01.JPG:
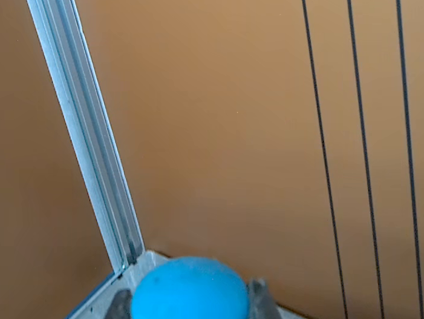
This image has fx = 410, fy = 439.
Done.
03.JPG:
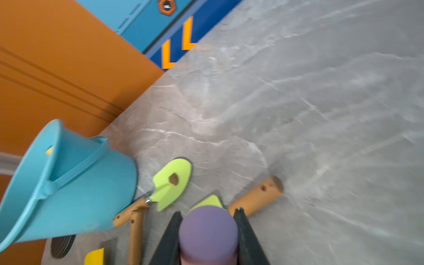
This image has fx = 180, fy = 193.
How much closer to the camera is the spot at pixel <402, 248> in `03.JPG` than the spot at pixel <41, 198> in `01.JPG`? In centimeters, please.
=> 37.7
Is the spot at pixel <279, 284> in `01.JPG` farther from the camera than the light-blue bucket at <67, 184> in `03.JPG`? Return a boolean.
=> true
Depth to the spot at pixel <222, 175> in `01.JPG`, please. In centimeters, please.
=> 48.4
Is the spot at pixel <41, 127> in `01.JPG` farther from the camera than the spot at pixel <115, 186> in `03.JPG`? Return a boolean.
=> true
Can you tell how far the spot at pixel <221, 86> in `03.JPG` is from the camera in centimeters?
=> 37.4
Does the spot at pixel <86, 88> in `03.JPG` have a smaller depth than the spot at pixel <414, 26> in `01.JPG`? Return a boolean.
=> false
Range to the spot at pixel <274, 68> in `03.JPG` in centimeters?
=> 31.4
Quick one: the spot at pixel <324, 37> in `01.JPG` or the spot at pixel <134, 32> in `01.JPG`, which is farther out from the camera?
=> spot at pixel <134, 32> in `01.JPG`
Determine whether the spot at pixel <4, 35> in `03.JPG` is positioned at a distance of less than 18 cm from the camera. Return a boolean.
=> false
